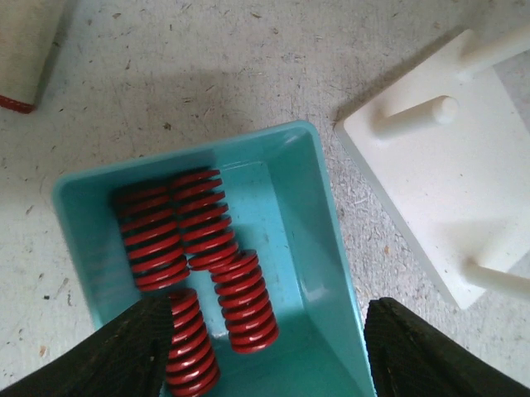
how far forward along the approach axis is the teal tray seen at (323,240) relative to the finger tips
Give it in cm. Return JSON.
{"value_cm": 6}

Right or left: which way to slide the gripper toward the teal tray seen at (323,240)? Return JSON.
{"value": "right"}

